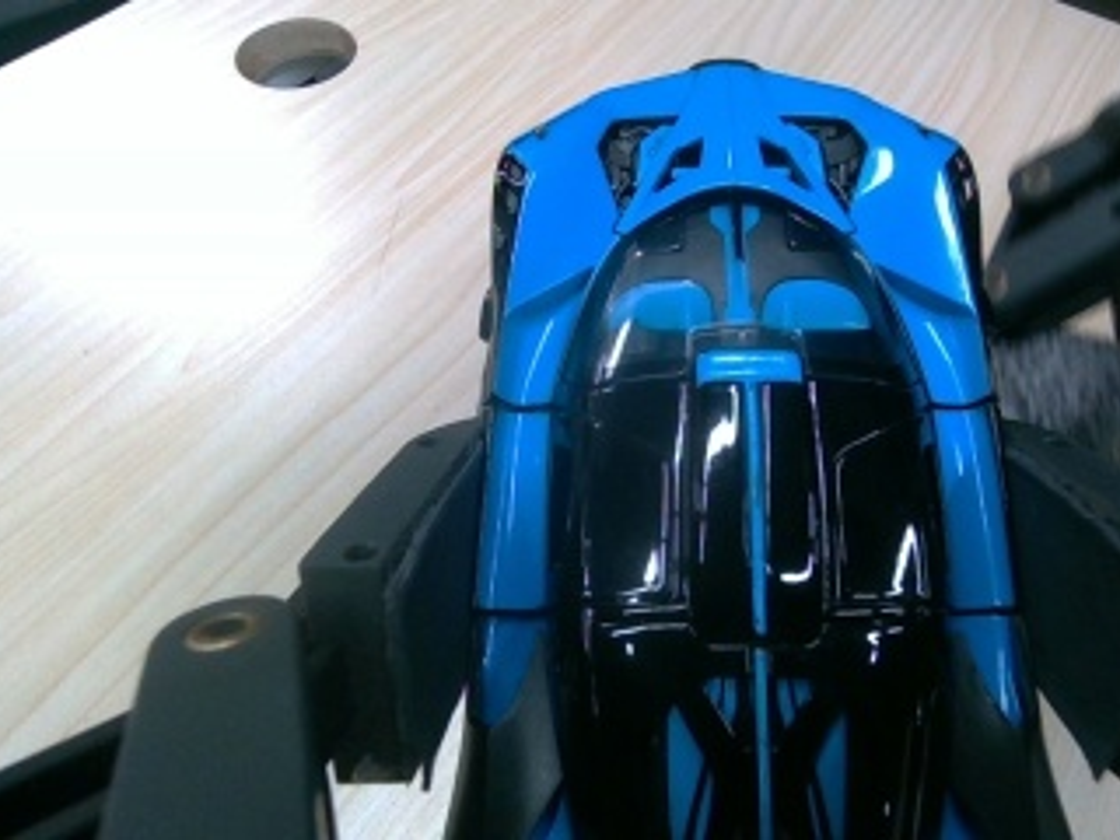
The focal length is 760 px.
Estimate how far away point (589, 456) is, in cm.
8.0
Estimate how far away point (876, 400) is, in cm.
8.0
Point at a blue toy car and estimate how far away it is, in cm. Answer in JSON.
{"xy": [750, 673], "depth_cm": 7.2}
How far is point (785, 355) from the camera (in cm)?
8.0
